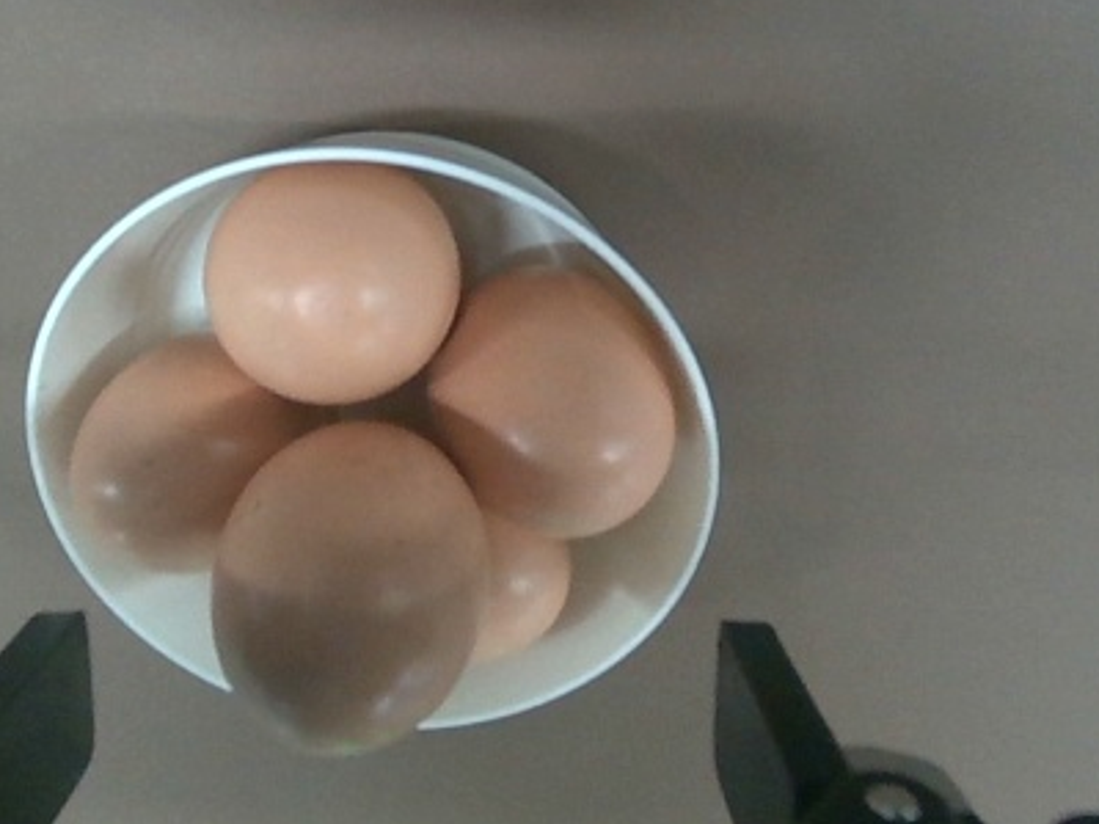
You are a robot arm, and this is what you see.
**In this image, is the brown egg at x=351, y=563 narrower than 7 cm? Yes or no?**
Yes.

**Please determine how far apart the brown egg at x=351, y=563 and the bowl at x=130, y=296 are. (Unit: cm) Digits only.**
6.8

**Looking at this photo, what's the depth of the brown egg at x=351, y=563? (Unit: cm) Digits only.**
15.7

